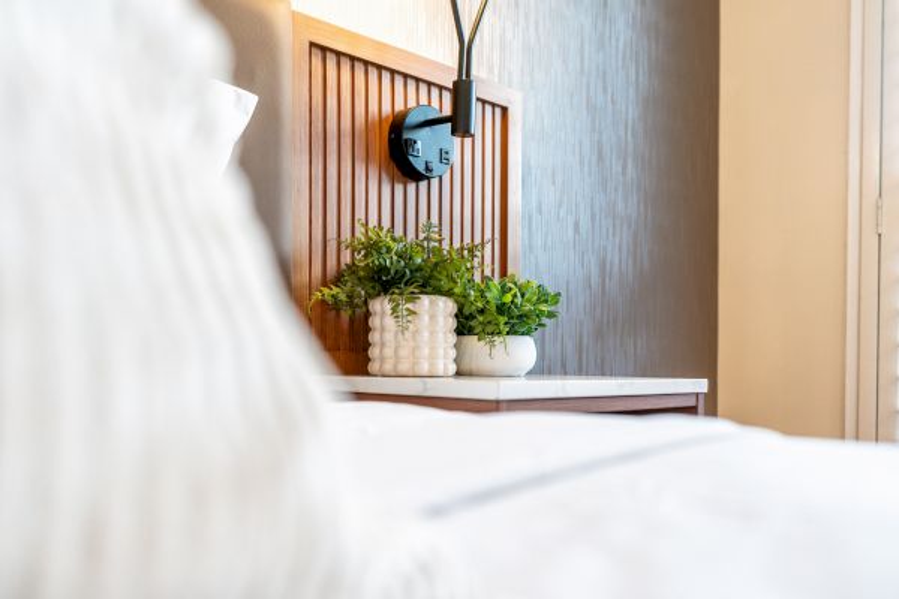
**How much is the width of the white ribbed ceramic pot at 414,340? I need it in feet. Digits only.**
0.4

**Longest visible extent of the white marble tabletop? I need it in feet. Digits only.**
1.8

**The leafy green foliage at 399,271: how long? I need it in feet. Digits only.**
0.9

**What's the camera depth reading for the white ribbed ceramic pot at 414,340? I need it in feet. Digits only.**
6.9

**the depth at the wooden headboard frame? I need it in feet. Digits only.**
7.7

